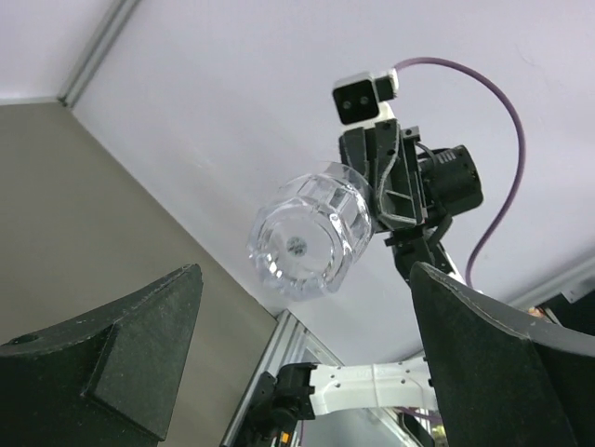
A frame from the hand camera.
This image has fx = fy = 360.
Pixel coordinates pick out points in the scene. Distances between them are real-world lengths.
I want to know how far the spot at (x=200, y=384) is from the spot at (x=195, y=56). My estimate is 64.4 cm.
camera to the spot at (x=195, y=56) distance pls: 75.8 cm.
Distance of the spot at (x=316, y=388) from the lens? Depth: 57.2 cm.
